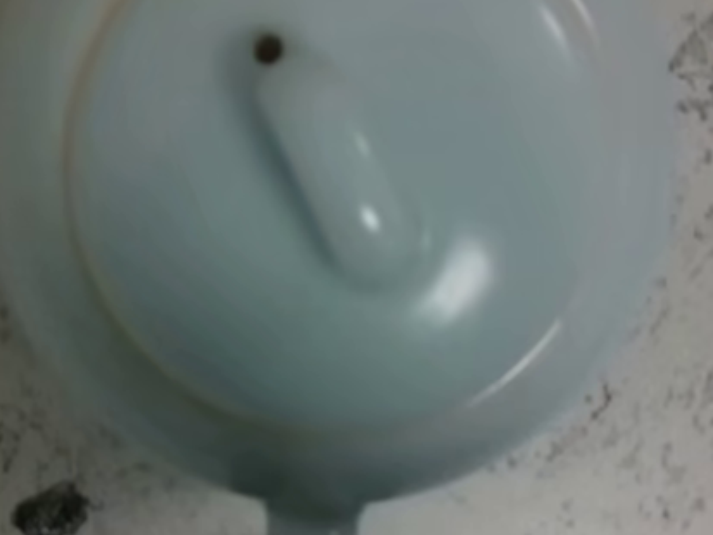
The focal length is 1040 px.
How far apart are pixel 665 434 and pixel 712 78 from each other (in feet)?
0.193

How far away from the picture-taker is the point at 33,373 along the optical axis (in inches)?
6.40

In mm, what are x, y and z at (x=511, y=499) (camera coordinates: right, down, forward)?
(26, 39, 176)

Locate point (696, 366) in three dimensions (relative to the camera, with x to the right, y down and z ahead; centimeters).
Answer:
(5.7, 1.7, 18.0)

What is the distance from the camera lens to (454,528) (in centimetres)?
17.5

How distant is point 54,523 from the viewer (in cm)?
16.4

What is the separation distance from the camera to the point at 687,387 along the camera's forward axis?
0.180 metres

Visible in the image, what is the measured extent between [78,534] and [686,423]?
0.103m

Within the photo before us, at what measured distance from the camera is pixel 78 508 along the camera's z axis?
165 millimetres

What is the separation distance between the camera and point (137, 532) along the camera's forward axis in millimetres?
166

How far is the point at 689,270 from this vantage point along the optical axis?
179 millimetres

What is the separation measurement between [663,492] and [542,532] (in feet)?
0.071

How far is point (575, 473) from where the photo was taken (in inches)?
6.99

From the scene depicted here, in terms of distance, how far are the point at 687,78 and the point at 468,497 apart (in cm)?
7.7

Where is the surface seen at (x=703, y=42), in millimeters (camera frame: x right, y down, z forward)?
(56, -36, 177)

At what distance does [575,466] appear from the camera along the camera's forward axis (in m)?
0.178
